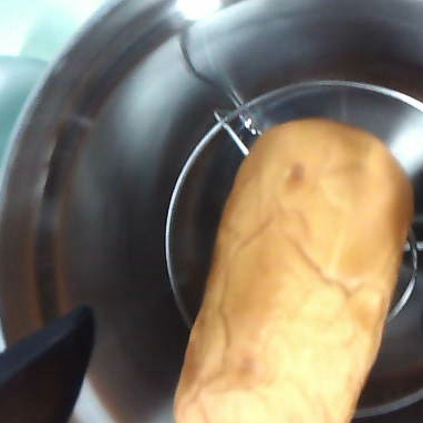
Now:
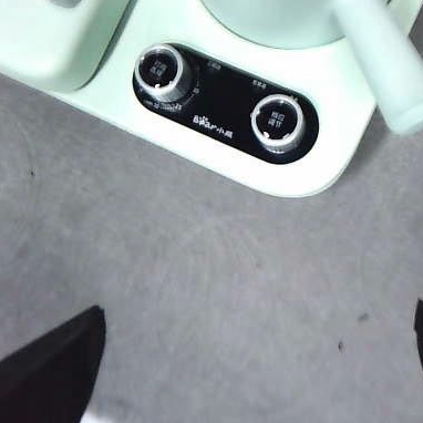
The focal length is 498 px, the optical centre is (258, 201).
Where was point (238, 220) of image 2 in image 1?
out of view
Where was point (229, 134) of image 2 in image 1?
out of view
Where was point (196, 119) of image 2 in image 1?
out of view
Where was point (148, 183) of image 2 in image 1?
out of view
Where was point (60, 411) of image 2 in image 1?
on the gripper
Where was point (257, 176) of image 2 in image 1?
out of view
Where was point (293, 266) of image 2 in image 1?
out of view
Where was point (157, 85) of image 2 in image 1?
out of view
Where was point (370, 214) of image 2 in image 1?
out of view
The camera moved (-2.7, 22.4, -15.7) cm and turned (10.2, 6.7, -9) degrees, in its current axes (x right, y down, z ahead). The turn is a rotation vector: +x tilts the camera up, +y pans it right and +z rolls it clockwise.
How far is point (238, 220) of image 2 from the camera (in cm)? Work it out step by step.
Same point in image 1: out of view, so can't triangulate
Estimated depth ≈ 38.5 cm
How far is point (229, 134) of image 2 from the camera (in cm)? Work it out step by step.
Same point in image 1: out of view, so can't triangulate
Estimated depth ≈ 33.5 cm
